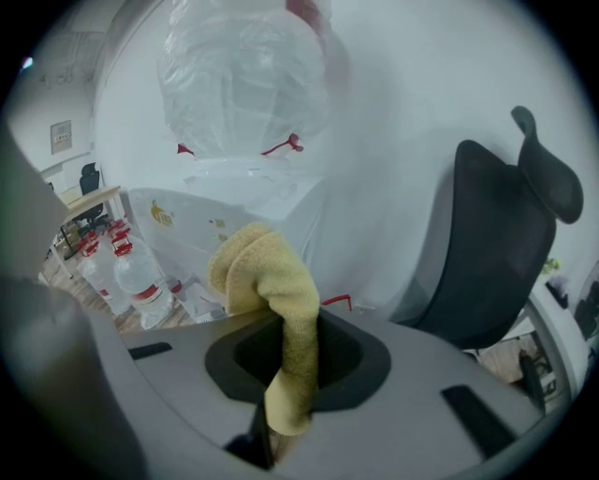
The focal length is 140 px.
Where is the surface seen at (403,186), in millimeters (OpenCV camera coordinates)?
(236, -118, 273)

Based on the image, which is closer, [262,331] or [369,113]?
[262,331]

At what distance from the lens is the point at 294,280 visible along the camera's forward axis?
8.8 cm

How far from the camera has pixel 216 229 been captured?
102 millimetres

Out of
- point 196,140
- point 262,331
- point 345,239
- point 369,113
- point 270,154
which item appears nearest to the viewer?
point 262,331

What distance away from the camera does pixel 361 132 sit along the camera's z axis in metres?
0.25

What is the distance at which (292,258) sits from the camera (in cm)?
9.2

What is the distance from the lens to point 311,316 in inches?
3.35

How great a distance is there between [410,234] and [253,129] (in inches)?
15.86

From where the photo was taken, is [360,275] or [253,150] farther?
[360,275]

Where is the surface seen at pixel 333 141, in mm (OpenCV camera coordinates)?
(72, -210, 271)

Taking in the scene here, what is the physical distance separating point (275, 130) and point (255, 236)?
0.15 meters

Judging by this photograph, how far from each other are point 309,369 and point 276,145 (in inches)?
9.77

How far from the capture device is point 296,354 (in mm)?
83

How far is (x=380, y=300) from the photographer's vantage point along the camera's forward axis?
1.446ft

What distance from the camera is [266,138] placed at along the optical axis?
0.16 metres

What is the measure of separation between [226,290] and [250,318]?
1.14 inches

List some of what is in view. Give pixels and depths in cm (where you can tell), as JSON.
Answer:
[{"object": "cloth", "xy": [270, 291], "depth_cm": 8.7}, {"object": "dispenser", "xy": [235, 210], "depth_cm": 9.1}, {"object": "chair", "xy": [496, 252]}]
